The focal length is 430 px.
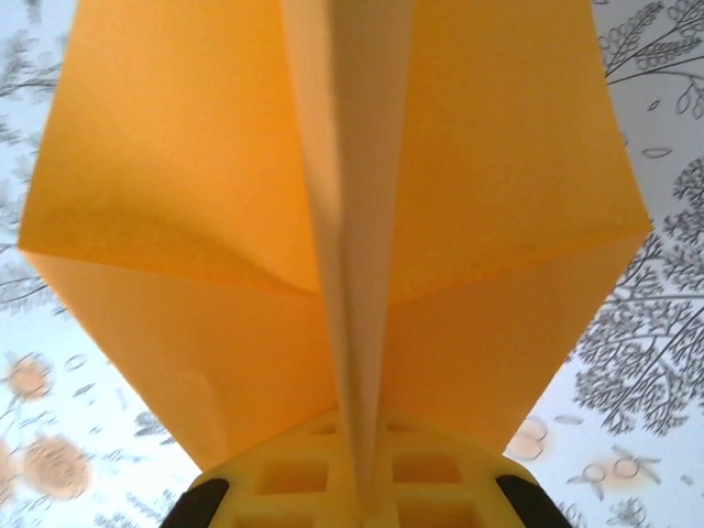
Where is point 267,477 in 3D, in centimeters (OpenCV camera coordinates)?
(-1.4, 3.4, 6.8)

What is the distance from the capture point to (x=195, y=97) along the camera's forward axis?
7.7 centimetres

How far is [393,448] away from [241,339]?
0.109ft

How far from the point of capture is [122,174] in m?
0.077

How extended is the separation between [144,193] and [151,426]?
0.114 metres

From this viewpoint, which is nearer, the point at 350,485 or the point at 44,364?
the point at 350,485

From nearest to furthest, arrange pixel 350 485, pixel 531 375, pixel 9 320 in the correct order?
pixel 350 485, pixel 531 375, pixel 9 320

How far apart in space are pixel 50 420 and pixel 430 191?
17.4 centimetres

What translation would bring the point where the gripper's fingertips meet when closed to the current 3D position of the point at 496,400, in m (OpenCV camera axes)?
(0.030, -0.005, 0.001)

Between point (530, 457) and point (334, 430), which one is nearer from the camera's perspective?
point (334, 430)

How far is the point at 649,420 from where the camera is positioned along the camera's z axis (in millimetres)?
126

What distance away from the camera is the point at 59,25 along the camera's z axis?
0.132m

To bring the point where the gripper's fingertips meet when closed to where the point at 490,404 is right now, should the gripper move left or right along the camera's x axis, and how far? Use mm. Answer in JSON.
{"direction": "right", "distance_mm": 29}

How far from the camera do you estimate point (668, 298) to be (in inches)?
4.69

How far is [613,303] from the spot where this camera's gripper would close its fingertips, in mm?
82

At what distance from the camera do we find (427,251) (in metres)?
0.078

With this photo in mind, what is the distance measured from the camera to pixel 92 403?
0.522 feet

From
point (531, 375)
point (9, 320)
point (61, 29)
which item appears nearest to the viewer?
point (531, 375)

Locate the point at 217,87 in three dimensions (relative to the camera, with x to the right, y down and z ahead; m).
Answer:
(-0.025, -0.032, 0.077)

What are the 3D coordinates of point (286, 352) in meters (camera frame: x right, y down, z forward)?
(-0.013, 0.017, 0.081)

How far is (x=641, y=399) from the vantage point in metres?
0.126

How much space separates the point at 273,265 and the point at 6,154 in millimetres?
131

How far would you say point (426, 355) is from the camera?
83mm

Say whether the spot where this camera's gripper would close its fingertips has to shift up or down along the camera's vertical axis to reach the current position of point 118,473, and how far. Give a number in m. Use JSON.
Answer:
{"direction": "down", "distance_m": 0.045}

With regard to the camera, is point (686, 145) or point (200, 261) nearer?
point (200, 261)

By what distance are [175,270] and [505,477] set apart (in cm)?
6.2

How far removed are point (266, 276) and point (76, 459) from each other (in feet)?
0.492
